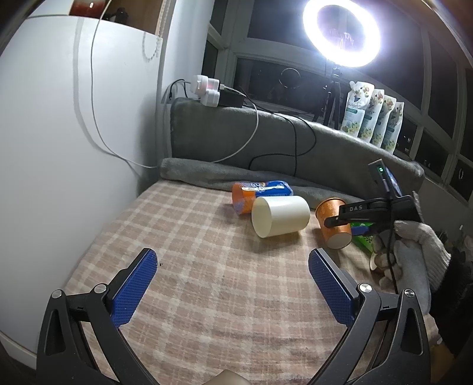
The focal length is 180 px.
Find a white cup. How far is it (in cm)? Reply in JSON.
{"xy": [275, 215], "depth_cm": 29.2}
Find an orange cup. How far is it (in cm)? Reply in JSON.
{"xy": [337, 237], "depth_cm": 28.5}
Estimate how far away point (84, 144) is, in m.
0.236
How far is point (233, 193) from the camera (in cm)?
39.0
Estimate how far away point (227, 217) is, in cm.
36.6
